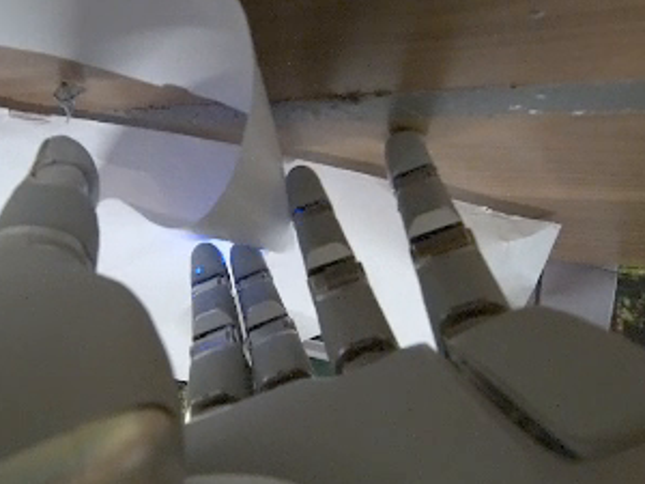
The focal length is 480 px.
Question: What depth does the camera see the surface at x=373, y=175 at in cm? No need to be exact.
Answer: Looks like 22 centimetres.

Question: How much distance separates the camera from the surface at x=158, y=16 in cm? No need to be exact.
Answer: The depth is 12 centimetres.

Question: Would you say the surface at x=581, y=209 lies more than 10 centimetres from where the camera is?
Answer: yes

